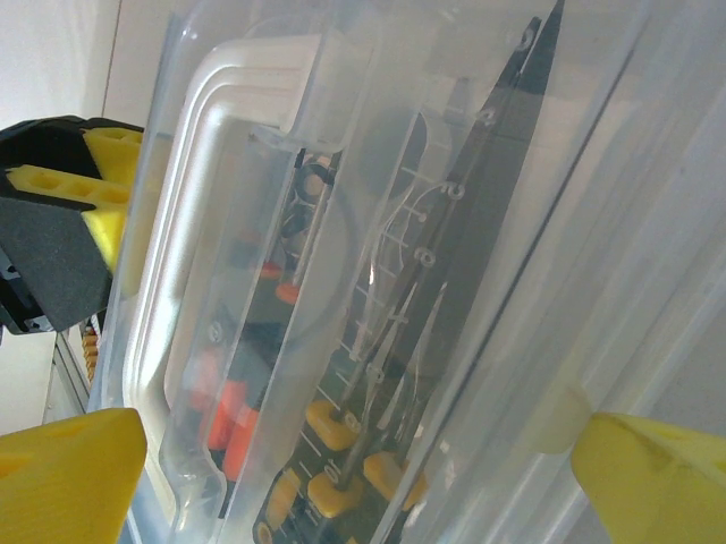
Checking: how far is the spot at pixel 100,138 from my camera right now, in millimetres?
The camera is 197 millimetres from the spot at pixel 100,138.

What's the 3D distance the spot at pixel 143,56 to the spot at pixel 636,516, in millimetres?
That's roughly 562 millimetres.

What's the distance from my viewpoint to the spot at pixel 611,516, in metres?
0.087 metres or so.

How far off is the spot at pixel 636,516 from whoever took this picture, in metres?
0.080 metres from the camera.

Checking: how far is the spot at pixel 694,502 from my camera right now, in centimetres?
That's 6.7 centimetres.

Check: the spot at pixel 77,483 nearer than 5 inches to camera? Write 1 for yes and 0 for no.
1

